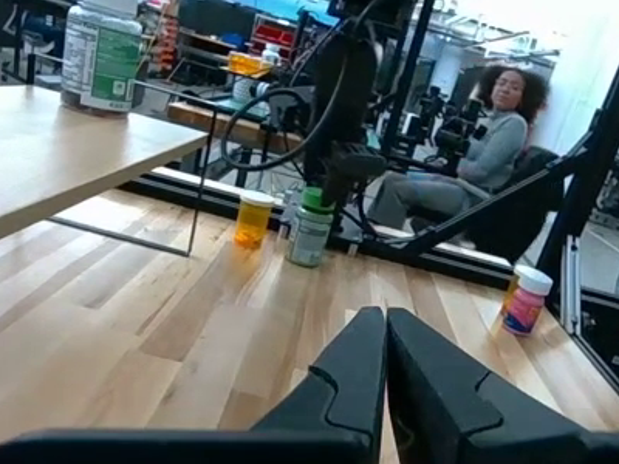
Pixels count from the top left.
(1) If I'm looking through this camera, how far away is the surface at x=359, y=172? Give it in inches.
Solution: Its depth is about 24.3 inches.
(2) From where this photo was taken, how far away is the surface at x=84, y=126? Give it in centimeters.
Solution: Roughly 45.3 centimeters.
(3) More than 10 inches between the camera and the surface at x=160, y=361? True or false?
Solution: true
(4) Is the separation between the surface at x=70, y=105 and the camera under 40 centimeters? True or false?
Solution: false
